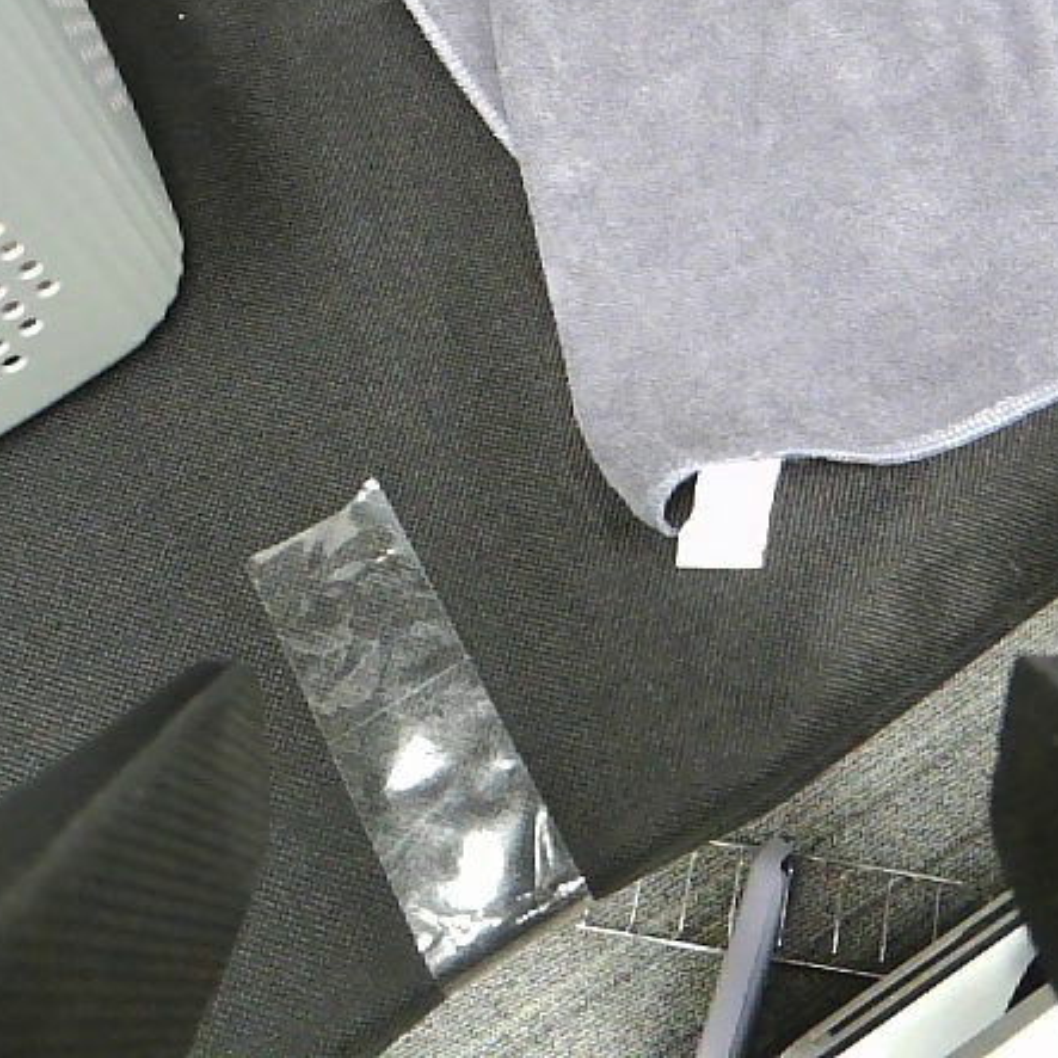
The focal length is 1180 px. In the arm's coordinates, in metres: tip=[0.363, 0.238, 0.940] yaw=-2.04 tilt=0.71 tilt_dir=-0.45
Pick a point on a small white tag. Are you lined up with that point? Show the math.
Small white tag: pixel (724, 531)
Where the gripper would land if lowered vertically: (623, 816)
Error right in the picture ~ 0.030 m
Error up in the picture ~ 0.080 m
Picture right, in the arm's axes = (cos(yaw), sin(yaw)) = (cos(-2.04), sin(-2.04)) = (-0.452, -0.892)
Picture up, in the arm's axes = (-sin(yaw), cos(yaw)) = (0.892, -0.452)
Move = error right * picture right + error up * picture up = 0.030 * (-0.452, -0.892) + 0.080 * (0.892, -0.452) = (0.058, -0.063) m
New position = tip + move = (0.363, 0.238) + (0.058, -0.063) = (0.421, 0.175) m
Length of the move = sqrt(0.058**2 + (-0.063)**2) = 0.086 m
Lined up (within 0.02 m)? 0.086 >= 0.02, so no
